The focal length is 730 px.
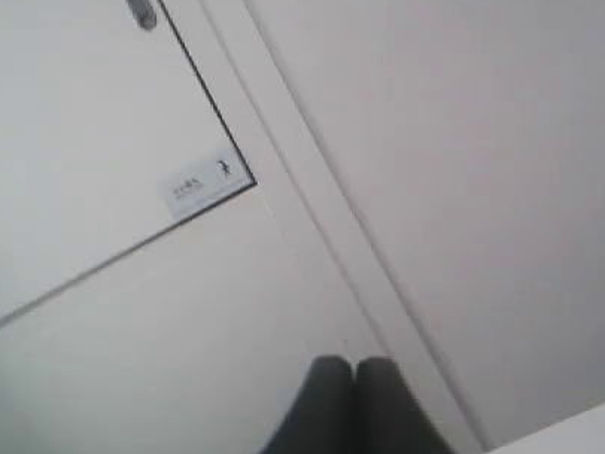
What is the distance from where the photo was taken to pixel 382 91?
1049mm

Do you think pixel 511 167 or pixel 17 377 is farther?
pixel 17 377

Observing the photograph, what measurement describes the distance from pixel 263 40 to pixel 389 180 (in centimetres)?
27.2

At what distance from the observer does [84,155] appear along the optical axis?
3.767ft

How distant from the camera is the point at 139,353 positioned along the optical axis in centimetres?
119.0

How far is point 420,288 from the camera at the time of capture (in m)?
1.077

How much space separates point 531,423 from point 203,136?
65.0 centimetres

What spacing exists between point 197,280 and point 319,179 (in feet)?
0.837

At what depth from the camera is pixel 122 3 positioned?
1095 millimetres

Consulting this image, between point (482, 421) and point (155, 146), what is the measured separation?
64.3 centimetres

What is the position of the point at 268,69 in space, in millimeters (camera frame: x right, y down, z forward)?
(-48, -229, 1061)

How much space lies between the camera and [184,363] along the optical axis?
3.879 feet

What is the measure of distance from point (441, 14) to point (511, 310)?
438 millimetres

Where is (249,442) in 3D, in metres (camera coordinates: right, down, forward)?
(-0.083, 0.343, 1.186)

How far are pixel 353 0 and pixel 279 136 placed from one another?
0.722 ft

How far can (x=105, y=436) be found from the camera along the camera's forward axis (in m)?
1.220

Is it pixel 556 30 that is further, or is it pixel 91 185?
pixel 91 185

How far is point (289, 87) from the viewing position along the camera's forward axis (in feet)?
3.478

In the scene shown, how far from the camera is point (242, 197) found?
3.651ft

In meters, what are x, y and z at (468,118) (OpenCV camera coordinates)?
(0.237, -0.156, 1.034)
